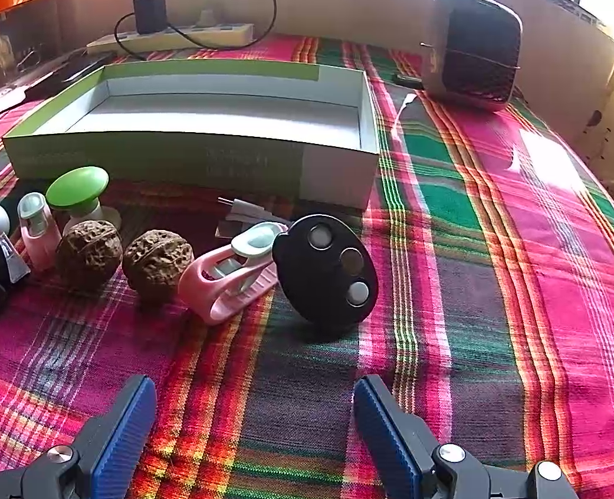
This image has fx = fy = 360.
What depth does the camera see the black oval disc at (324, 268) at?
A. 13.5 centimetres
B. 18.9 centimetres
A
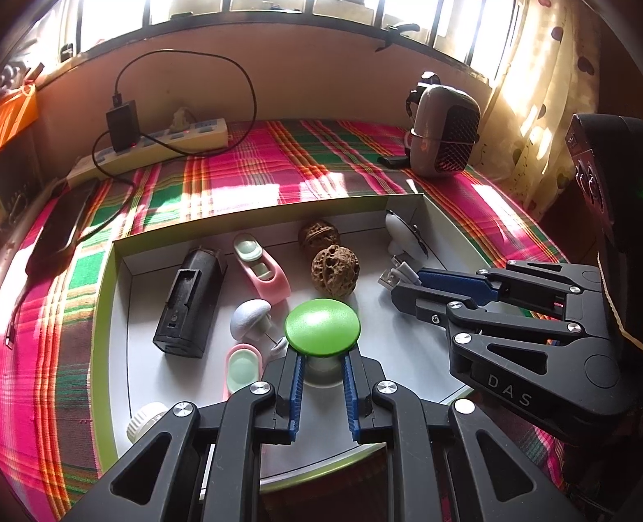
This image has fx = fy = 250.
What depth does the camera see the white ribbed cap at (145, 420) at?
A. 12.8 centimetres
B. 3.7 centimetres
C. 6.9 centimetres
C
